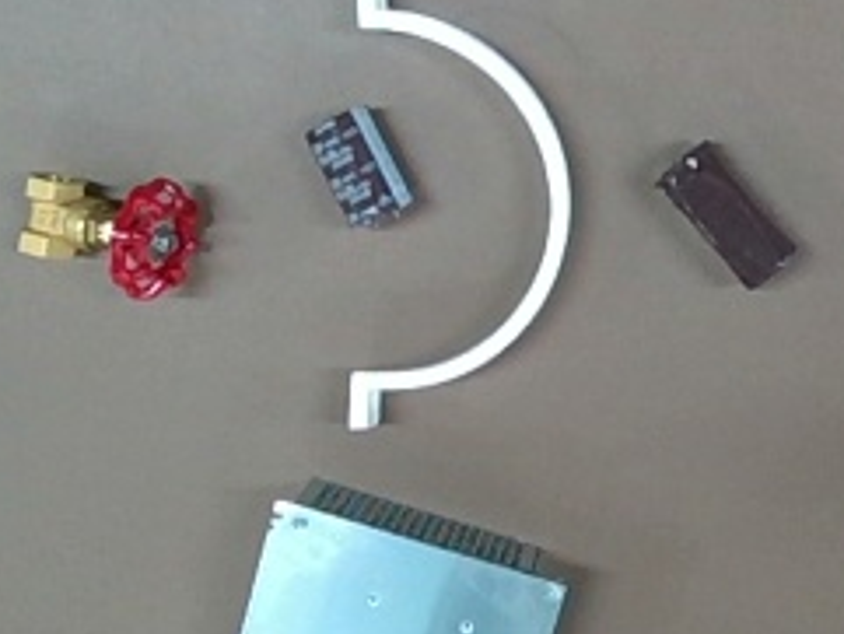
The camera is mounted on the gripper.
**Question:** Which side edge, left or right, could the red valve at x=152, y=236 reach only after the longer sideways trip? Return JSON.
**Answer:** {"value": "right"}

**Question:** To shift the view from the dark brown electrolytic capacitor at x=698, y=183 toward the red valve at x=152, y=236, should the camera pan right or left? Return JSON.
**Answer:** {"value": "left"}

